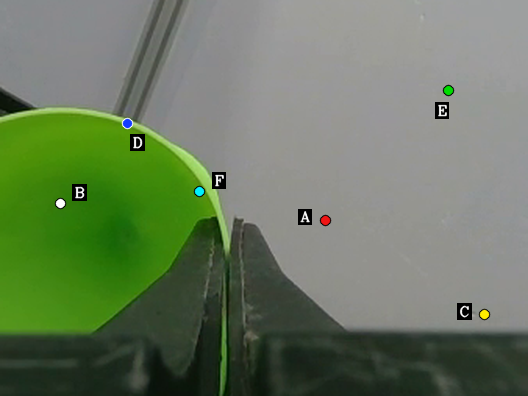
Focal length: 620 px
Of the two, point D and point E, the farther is point E.
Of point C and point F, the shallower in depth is point F.
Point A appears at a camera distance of 0.652 m.
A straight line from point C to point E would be 0.202 m long.
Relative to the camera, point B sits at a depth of 0.159 m.
